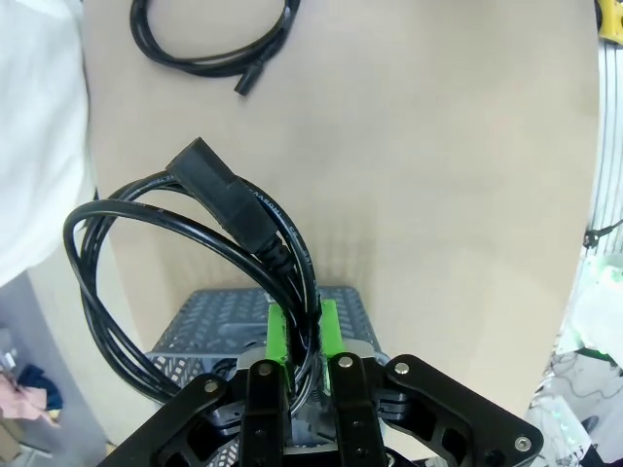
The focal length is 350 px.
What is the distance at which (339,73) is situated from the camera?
0.31 m

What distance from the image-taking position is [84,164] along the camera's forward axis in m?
0.33

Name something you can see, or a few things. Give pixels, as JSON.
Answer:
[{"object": "cable coil", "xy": [102, 229]}]

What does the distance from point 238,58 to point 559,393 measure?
2482 mm

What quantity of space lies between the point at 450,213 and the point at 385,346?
186 millimetres

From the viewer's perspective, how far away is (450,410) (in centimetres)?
8.4

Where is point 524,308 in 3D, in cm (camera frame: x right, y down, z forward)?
(28.5, 9.5, 41.4)

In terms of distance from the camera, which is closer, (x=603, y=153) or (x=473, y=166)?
(x=473, y=166)

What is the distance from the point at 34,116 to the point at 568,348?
3.200 ft

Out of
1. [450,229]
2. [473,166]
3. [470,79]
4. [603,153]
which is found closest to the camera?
[470,79]

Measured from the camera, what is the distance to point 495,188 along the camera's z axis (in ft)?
1.15

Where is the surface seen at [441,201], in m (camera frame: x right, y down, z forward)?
(0.136, -0.039, 0.358)

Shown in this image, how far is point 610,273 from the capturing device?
1.753ft

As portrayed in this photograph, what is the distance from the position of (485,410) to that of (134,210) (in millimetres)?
136

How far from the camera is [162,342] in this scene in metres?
0.29

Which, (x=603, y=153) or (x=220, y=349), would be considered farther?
(x=603, y=153)

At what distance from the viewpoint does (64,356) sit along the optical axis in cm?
161.6

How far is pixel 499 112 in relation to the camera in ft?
1.05
